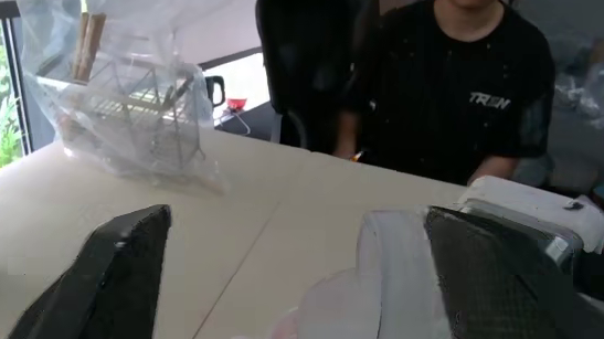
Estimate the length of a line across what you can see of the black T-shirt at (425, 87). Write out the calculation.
Actual size ≈ 40.1 cm
Endpoints: (353, 78), (550, 104)
Size in the image = √((550 - 353)² + (104 - 78)²) = 199 px
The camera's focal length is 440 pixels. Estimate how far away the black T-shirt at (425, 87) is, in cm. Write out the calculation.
Depth = focal length × actual size / size in the image = 440 × 40.1 / 199 = 88.7 cm
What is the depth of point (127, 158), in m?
0.59
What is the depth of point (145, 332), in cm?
8.5
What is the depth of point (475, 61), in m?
0.88
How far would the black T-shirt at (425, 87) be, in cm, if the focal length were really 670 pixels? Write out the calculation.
Depth = focal length × actual size / size in the image = 670 × 40.1 / 199 = 135.0 cm
